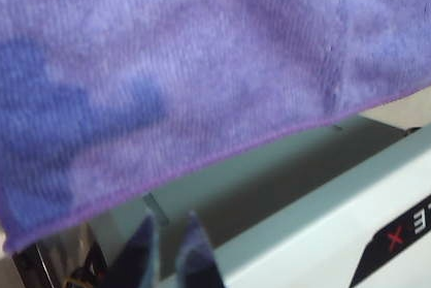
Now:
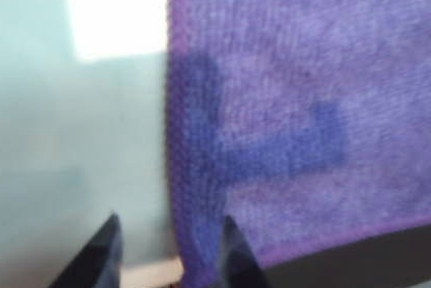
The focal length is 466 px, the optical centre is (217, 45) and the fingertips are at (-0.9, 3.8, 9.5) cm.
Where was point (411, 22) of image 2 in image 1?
[156, 1]
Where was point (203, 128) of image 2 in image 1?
out of view
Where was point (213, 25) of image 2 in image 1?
out of view
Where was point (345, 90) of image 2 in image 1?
[121, 63]
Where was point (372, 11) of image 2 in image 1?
out of view
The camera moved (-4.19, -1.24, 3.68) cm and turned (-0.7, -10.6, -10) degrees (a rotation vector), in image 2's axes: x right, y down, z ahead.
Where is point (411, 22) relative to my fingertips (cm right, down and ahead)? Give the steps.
In image 1: (156, 1)
Lens distortion: small
Corrected for the turn = (156, 1) rotated by (0.7, 10.6, 10) degrees = (251, -7)
Shift in x = 251 - 411 = -160 px
Pixels from centre = 251 - 217 = 34 px
Depth = (focal length * move right - pixels from centre * move ahead) / shift = (466 * (-4.19) - 34 * 3.68) / (-160) = (-1952.54 - 125.12) / (-160) = -2077.66 / (-160) = 13.0 cm
Right of the camera = (x - centre x) * depth / focal length = (411 - 217) * 13.0 / 466 = 5.4 cm
Down from the camera = (y - centre y) * depth / focal length = (22 - 45) * 13.0 / 466 = -0.6 cm
Offset = (right, down, depth) - fingertips = (5.4, -0.6, 13.0) - (-0.9, 3.8, 9.5) = (6.3, -4.4, 3.5) cm
Between the fingers? no
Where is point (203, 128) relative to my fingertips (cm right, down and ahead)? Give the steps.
In image 1: out of view, so can't triangulate
Depth ≈ 12.5 cm
Right of the camera = (x - centre x) * depth / focal length = (203 - 217) * 12.5 / 466 = -0.4 cm
Down from the camera = (y - centre y) * depth / focal length = (128 - 45) * 12.5 / 466 = 2.2 cm
Offset = (right, down, depth) - fingertips = (-0.4, 2.2, 12.5) - (-0.9, 3.8, 9.5) = (0.5, -1.6, 3.0) cm
Between the fingers? no
